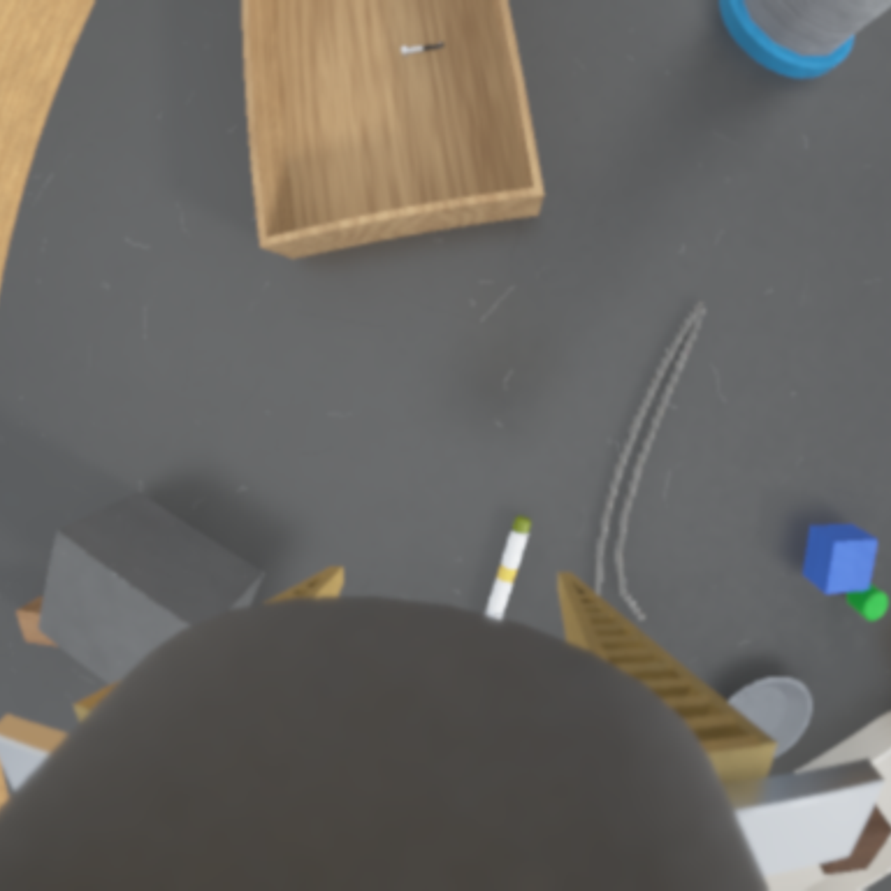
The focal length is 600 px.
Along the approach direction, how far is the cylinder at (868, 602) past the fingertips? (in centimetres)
16.6

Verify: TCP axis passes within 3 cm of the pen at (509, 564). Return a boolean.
false

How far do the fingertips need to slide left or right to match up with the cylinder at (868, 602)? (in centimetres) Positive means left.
-25.5

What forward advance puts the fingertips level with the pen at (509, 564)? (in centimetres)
18.7

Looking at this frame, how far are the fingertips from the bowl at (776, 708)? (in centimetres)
34.4

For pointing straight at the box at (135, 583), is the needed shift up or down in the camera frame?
down

